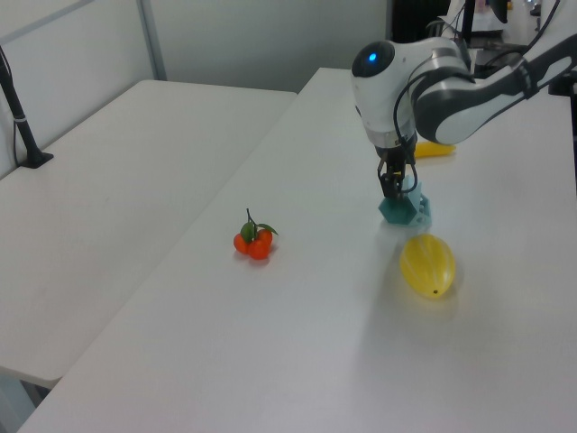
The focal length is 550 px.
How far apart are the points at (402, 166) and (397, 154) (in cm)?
5.6
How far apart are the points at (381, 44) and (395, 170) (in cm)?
26.0
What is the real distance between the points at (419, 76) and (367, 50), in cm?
8.9
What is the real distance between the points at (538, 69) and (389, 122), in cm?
23.5
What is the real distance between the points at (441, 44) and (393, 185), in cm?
27.0
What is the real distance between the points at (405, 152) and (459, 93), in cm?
20.8
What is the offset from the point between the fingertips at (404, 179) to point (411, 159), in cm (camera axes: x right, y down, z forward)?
1.5, -4.2, -0.1
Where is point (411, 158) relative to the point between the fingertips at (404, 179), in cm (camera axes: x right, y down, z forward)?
1.4, -4.4, -0.4
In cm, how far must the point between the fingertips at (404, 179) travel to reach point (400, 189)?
6.8
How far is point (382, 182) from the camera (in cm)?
102.3
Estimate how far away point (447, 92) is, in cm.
79.6
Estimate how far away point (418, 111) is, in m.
0.827
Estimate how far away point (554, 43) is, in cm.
75.5
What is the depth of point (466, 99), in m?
0.784
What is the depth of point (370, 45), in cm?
85.1
